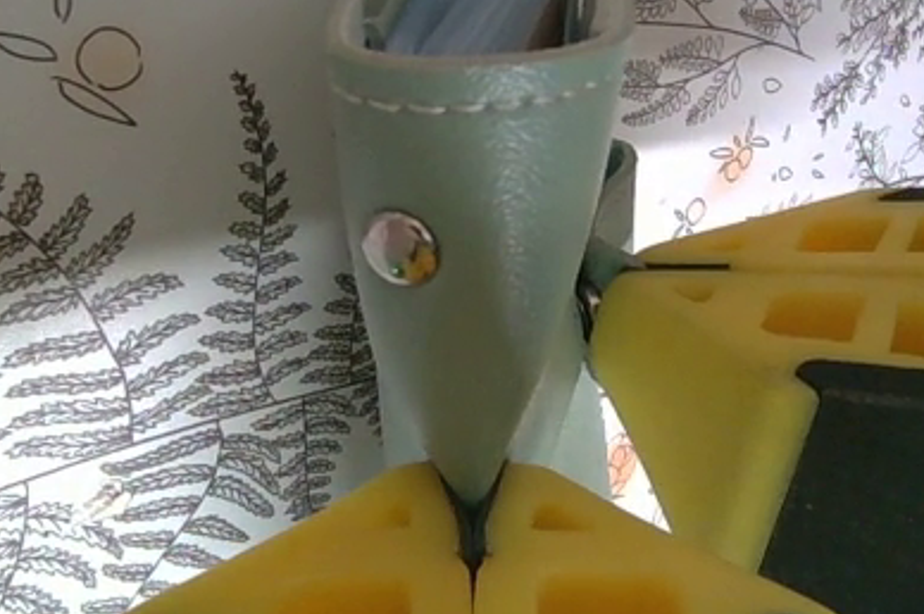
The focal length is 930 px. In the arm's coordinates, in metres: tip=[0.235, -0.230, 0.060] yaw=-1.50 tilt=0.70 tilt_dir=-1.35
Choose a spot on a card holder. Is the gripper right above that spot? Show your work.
Card holder: pixel (475, 155)
Going straight down, the gripper lands at: (253, 344)
Error right in the picture: about -0.005 m (measured parallel to the ground, though from here the point appears right of the landing spot)
Error up in the picture: about 0.041 m
Picture right, in the arm's axes = (cos(yaw), sin(yaw)) = (cos(-1.50), sin(-1.50)) = (0.071, -0.997)
Picture up, in the arm's axes = (-sin(yaw), cos(yaw)) = (0.997, 0.071)
Move = error right * picture right + error up * picture up = -0.005 * (0.071, -0.997) + 0.041 * (0.997, 0.071) = (0.041, 0.008) m
New position = tip + move = (0.235, -0.230) + (0.041, 0.008) = (0.276, -0.222) m
Distance to move = sqrt(0.041^2 + 0.008^2) = 0.042 m
Lined up (within 0.02 m)? 0.042 >= 0.02, so no
